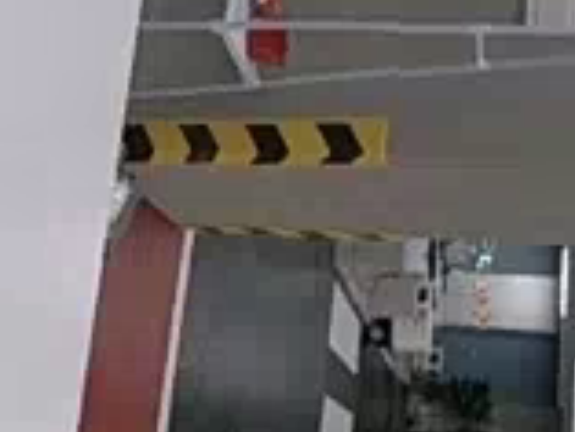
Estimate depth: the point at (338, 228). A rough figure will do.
Approx. 2.8 m

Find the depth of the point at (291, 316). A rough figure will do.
Approx. 5.2 m

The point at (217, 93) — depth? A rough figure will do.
Approx. 2.2 m

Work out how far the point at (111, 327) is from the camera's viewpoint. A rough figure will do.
Approx. 2.4 m

